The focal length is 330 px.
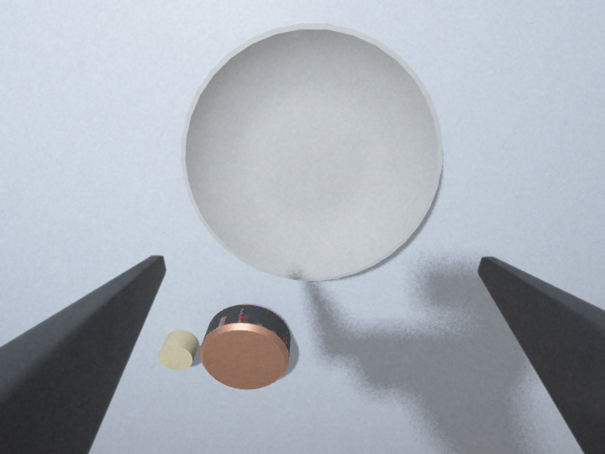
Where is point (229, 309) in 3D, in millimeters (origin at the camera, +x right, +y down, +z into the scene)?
(-70, 79, 319)

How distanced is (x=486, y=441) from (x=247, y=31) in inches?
20.24

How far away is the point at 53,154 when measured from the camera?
0.267 metres

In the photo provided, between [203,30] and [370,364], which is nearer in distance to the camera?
[203,30]

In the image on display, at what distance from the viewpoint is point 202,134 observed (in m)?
0.234

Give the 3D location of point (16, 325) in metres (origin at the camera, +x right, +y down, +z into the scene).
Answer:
(-0.297, 0.103, 0.346)

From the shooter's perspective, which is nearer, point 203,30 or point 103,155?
point 203,30

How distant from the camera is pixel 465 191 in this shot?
0.896 feet

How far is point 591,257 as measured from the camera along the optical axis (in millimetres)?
298

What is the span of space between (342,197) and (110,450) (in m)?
0.455

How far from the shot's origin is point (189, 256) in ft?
1.003

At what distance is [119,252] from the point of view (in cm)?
30.5

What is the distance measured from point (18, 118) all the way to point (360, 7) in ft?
0.869

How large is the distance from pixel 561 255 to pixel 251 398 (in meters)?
0.351

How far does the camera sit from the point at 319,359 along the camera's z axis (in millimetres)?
358

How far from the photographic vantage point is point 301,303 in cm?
32.6

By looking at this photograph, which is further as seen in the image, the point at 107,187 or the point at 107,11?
the point at 107,187
